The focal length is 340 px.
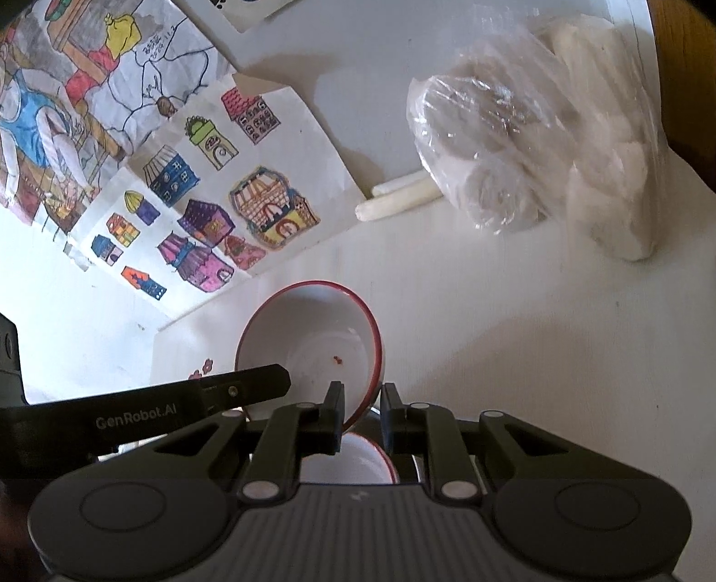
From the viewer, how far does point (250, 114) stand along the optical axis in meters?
0.281

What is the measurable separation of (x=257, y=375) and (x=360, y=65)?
269 millimetres

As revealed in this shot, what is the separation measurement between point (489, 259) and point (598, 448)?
172 mm

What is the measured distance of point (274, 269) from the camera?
424mm

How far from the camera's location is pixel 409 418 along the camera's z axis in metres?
0.095

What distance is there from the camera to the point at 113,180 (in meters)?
0.301

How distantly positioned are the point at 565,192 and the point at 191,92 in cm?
33.2

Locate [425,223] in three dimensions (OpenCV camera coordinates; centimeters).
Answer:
(6.6, -6.7, 32.7)

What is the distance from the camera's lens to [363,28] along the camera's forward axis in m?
0.226

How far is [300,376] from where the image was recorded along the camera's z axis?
0.178 meters

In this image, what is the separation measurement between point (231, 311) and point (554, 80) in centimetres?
43.0

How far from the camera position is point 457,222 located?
0.306 m

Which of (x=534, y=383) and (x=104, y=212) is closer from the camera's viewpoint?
(x=534, y=383)

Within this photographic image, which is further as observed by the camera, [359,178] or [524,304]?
[359,178]

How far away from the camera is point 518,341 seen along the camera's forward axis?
219 mm

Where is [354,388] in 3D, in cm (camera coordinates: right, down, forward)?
(-0.2, 4.8, 16.0)

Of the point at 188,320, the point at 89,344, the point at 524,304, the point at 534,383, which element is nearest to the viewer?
the point at 534,383

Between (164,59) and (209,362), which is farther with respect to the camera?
(209,362)

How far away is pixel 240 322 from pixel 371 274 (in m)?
0.185

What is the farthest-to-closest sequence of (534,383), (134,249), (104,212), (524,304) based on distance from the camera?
(134,249)
(104,212)
(524,304)
(534,383)

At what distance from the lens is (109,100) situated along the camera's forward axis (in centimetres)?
23.1

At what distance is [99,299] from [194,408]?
503mm

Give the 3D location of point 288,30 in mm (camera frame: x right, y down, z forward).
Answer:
(-59, -224, 221)
